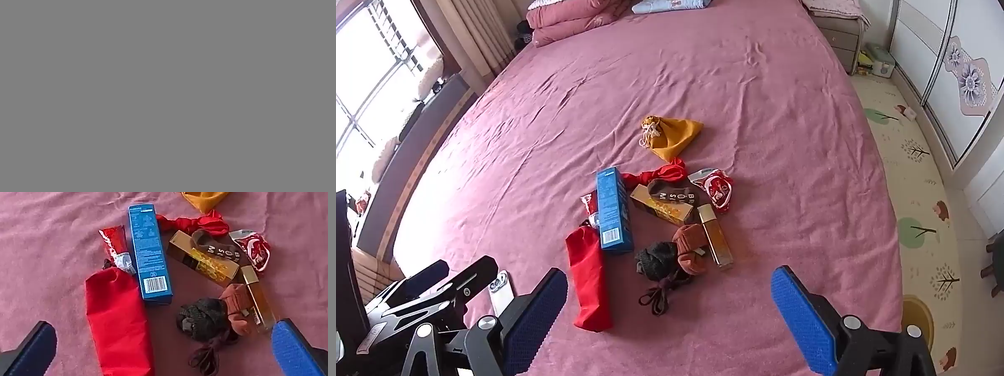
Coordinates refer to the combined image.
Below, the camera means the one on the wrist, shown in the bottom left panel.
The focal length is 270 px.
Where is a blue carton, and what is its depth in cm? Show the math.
Location: (149, 258)
Opposite edges: (134, 257), (164, 250)
Size in the image = sqrt((164 - 134)**2 + (257 - 250)**2) = 31 px
Real size ~ 5.0 cm
Depth = focal length * real size / size in the image = 270 * 5.0 / 31 = 43.5 cm
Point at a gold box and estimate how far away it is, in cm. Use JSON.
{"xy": [202, 262], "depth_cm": 45.6}
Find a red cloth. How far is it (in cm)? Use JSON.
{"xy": [198, 222], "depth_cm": 51.0}
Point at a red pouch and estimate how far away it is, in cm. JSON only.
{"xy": [120, 337], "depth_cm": 37.0}
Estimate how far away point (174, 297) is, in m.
0.45
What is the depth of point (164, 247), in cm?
49.5
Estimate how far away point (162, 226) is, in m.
0.50
